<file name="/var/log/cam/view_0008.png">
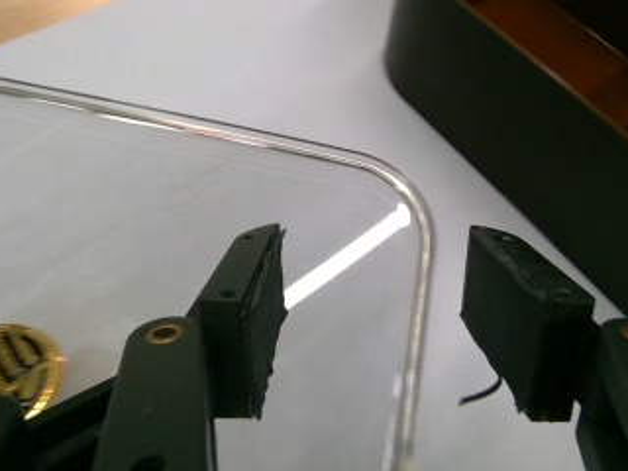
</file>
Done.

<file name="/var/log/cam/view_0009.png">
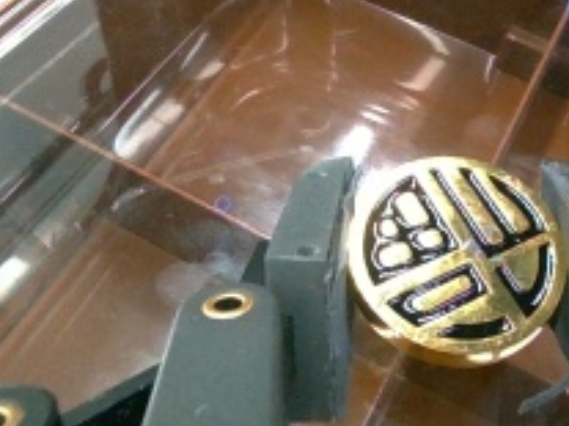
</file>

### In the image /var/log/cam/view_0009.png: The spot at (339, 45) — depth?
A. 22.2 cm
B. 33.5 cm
A. 22.2 cm

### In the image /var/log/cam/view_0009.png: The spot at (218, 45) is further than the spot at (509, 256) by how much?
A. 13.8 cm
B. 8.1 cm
A. 13.8 cm

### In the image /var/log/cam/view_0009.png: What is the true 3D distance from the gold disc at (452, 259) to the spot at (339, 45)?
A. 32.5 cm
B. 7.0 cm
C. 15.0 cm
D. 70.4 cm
C. 15.0 cm

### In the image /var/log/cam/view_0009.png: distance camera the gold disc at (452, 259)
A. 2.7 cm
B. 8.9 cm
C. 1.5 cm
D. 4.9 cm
B. 8.9 cm

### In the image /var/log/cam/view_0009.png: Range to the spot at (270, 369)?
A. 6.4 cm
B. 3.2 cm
A. 6.4 cm

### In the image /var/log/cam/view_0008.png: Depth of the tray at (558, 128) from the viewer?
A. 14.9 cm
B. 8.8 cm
A. 14.9 cm

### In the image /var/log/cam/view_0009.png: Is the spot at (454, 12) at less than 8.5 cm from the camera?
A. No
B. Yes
A. No

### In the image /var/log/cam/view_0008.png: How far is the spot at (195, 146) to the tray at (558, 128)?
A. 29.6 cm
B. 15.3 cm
B. 15.3 cm

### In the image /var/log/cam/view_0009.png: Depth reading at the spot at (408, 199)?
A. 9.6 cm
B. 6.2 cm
A. 9.6 cm

